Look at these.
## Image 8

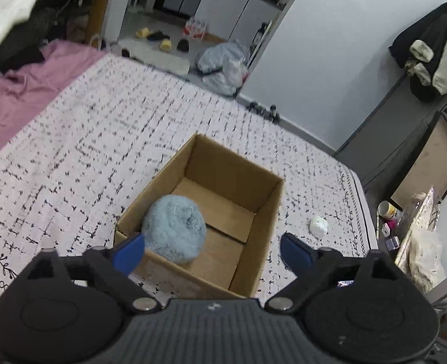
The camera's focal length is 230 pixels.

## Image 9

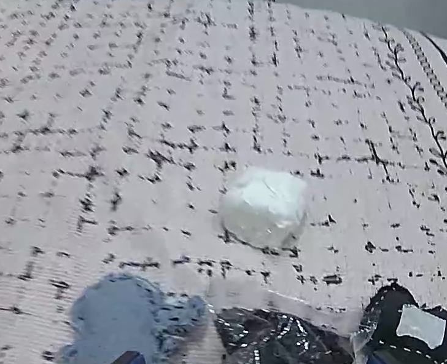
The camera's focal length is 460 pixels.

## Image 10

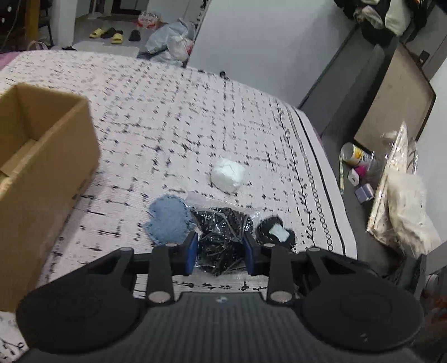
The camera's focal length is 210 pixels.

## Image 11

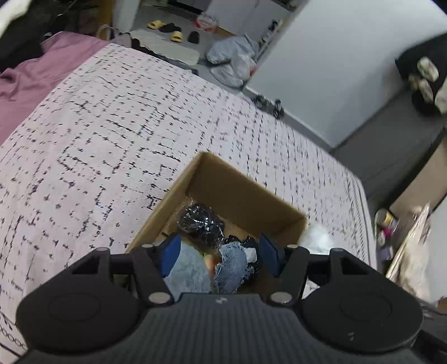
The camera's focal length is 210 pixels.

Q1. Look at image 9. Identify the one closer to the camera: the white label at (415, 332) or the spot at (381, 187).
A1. the white label at (415, 332)

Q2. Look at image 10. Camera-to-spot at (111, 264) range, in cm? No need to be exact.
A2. approx. 8 cm

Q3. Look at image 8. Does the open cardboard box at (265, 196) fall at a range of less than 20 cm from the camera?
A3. nope

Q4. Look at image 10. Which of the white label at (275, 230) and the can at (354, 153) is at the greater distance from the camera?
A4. the can

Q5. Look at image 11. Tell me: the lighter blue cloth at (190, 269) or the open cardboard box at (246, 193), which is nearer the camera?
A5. the lighter blue cloth

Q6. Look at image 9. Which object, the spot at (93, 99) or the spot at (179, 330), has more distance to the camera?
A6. the spot at (93, 99)

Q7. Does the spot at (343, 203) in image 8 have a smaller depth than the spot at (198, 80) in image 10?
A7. nope

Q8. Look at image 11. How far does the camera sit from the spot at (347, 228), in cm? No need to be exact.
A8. approx. 46 cm

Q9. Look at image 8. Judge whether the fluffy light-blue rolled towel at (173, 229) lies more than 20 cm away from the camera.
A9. yep

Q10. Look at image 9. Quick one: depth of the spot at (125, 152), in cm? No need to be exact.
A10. approx. 29 cm

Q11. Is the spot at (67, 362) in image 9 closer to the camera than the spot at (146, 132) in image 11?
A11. yep

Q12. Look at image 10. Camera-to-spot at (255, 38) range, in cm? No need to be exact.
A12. approx. 108 cm

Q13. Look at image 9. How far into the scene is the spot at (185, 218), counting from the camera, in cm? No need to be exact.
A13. approx. 26 cm

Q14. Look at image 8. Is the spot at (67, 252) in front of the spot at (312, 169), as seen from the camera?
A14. yep

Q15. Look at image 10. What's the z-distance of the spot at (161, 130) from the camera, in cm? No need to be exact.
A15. approx. 31 cm

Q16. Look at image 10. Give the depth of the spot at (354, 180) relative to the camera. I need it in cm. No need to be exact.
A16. approx. 50 cm

